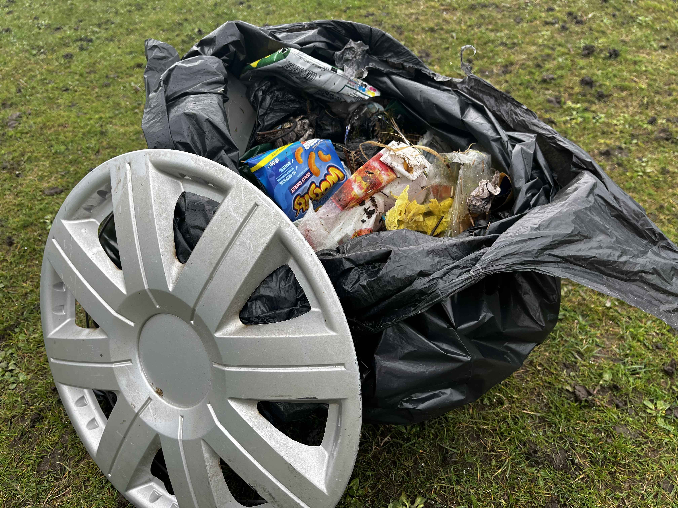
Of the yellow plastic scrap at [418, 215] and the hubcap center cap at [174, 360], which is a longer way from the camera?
the yellow plastic scrap
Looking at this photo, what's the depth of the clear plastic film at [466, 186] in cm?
70.2 centimeters
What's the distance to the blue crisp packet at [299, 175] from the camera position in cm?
68.4 centimeters
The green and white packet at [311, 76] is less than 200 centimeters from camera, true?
yes
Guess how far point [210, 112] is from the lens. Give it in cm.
64.7 centimeters
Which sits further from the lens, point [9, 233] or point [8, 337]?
point [9, 233]
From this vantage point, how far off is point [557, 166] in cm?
69.9 centimeters
